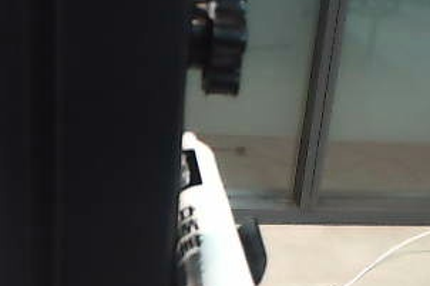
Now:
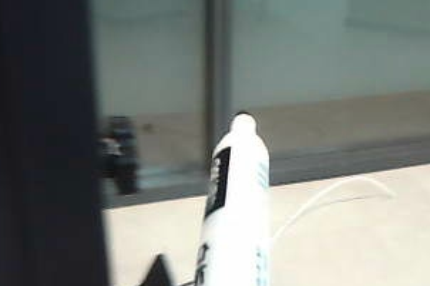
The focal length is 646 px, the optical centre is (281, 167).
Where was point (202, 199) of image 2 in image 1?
[287, 228]
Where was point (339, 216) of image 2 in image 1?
[427, 268]
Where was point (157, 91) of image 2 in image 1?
[255, 112]
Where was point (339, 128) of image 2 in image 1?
out of view
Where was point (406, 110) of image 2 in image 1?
out of view
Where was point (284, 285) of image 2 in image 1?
out of view
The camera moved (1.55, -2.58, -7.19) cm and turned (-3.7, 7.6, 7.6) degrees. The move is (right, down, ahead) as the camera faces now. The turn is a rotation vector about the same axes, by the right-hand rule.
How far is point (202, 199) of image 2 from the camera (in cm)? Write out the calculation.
Same point in image 1: (287, 228)
Lens distortion: small
Without the rotation = (287, 228) rotated by (3.7, -7.6, -7.6) degrees = (207, 191)
Parallax in y = 191 - 199 = -8 px, too small to triangulate
Depth by eye ≈ 194.2 cm
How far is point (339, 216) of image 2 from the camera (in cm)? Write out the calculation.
Same point in image 1: (427, 268)
Lens distortion: small
Without the rotation = (427, 268) rotated by (3.7, -7.6, -7.6) degrees = (347, 210)
Parallax in x = 347 - 339 = 8 px, too small to triangulate
Depth by eye ≈ 190.5 cm
